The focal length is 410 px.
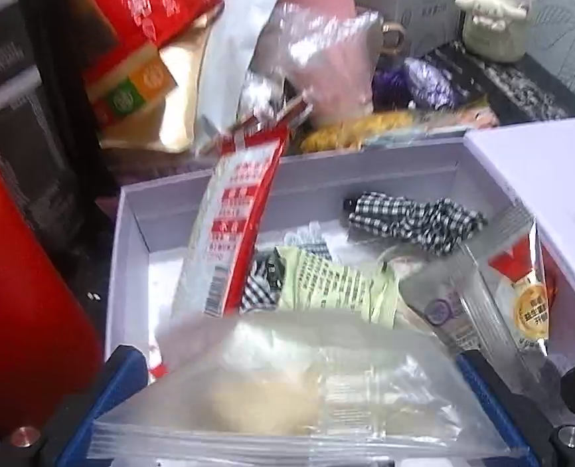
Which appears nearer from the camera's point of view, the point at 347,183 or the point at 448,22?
the point at 347,183

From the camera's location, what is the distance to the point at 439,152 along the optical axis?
0.253 metres

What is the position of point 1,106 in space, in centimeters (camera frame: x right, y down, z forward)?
(-14.9, -6.6, 16.7)

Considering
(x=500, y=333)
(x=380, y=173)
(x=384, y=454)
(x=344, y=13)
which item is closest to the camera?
(x=384, y=454)

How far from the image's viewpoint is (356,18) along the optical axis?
269 mm

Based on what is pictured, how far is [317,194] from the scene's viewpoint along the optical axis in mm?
254

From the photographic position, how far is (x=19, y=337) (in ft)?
0.445

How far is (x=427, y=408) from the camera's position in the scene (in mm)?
82

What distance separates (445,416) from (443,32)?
1.837 ft

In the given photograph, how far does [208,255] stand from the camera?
0.195m

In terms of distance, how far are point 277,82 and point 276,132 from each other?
6.5cm

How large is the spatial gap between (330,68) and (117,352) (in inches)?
8.80

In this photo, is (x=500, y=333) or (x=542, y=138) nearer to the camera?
(x=500, y=333)

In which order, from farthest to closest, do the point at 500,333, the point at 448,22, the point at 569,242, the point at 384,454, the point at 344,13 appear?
the point at 448,22 > the point at 344,13 > the point at 569,242 > the point at 500,333 > the point at 384,454

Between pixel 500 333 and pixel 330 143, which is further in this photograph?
pixel 330 143

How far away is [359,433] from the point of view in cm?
7.7

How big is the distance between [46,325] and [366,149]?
200 millimetres

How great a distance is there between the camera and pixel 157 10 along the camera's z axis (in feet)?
0.931

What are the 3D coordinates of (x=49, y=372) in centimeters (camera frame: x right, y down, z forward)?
(-10.8, 6.2, 15.4)

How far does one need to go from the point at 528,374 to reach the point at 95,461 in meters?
0.146

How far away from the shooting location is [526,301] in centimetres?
14.0

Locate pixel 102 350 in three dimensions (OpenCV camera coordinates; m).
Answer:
(-0.105, 0.066, 0.207)

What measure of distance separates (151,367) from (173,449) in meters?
0.144
